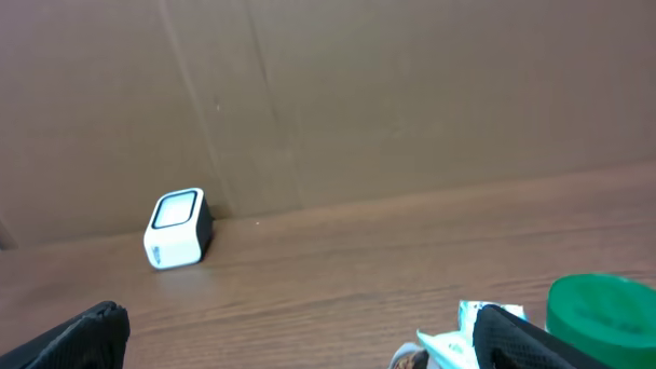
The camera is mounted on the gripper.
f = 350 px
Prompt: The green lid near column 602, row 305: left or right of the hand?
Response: Right

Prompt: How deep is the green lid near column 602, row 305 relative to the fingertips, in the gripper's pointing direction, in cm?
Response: About 9.9 cm

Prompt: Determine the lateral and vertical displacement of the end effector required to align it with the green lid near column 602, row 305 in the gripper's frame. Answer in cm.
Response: Right: 18.6 cm, down: 8.5 cm

